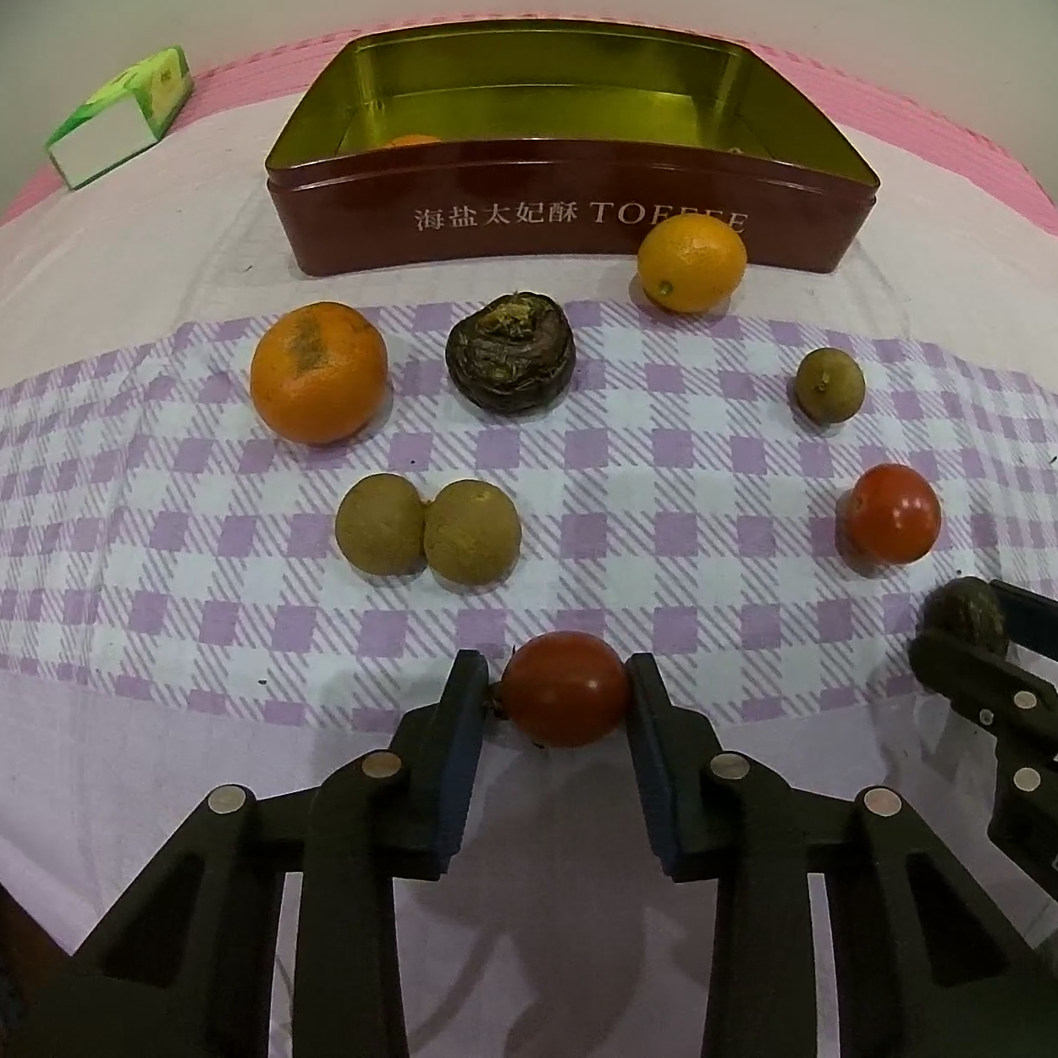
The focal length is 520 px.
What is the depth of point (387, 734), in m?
0.119
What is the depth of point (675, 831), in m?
0.066
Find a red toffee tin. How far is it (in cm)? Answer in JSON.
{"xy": [465, 222], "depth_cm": 15.7}
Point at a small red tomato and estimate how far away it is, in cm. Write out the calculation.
Location: (564, 688)
Endpoints: (500, 689), (630, 689)
Apparent size = 630 - 500 = 130 px
Physical size: about 2.7 cm
Depth = focal length * physical size / apparent size = 520 * 2.7 / 130 = 10.8 cm
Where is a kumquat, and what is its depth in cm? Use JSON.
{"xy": [692, 262], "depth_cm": 14.6}
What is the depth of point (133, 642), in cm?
11.5
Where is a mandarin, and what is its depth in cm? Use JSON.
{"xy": [316, 370], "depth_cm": 12.0}
